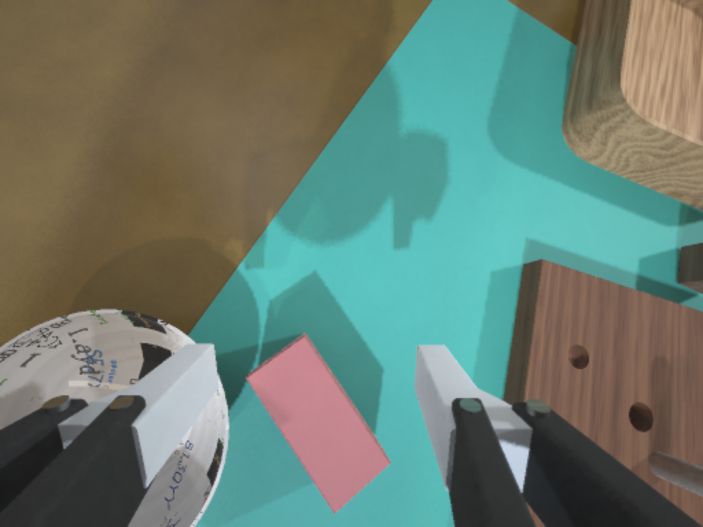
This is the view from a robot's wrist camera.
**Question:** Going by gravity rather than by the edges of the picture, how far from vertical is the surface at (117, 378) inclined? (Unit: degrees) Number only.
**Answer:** 90

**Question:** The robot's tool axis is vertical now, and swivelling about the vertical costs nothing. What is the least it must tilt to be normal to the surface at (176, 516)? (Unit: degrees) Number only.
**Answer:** 57

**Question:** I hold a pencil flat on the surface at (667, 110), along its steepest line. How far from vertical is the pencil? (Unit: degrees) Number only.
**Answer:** 90

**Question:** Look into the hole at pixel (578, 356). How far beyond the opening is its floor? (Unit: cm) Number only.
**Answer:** 0.5

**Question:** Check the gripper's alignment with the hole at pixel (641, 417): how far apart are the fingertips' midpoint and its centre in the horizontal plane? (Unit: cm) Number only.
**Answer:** 17.8

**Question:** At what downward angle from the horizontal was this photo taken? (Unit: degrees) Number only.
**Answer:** 76

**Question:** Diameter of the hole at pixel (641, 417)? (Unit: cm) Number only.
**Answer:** 1.5

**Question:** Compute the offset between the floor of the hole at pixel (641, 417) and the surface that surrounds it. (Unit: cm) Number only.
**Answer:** 0.9

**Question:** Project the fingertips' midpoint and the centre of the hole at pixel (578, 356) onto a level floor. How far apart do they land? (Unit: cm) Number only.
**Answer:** 14.2

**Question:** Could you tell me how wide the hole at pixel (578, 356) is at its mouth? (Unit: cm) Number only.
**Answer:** 1.3

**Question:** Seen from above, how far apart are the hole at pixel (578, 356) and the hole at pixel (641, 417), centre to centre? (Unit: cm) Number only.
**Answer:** 4.5

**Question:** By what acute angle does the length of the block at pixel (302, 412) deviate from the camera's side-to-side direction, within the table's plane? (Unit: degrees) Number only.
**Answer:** 54

